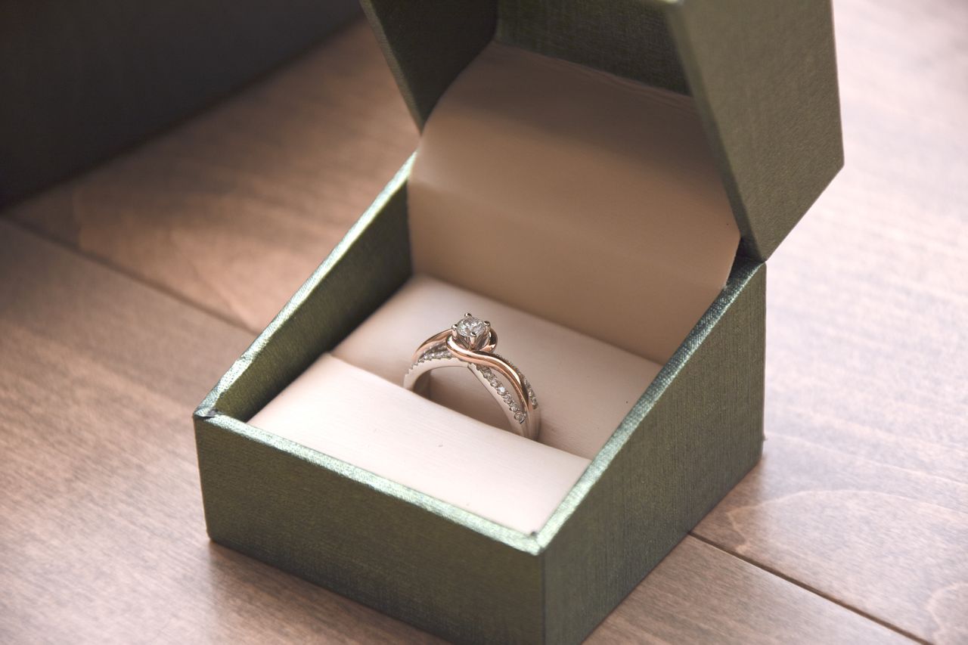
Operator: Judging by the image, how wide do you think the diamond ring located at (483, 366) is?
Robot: 1.9 centimetres.
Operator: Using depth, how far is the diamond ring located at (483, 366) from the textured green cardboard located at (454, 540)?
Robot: 3.4 centimetres.
